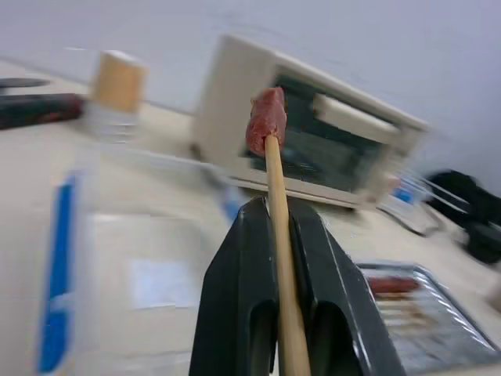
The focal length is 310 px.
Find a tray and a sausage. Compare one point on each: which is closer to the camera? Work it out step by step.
Tray: pixel (435, 337), depth: about 31.4 cm
Sausage: pixel (268, 117), depth: about 13.8 cm
Compare the depths: 13.8 < 31.4
Answer: sausage
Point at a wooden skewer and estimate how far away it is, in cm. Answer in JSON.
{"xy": [293, 352], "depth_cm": 5.7}
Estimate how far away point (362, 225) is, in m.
0.50
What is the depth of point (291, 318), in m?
0.06
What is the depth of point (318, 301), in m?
0.06
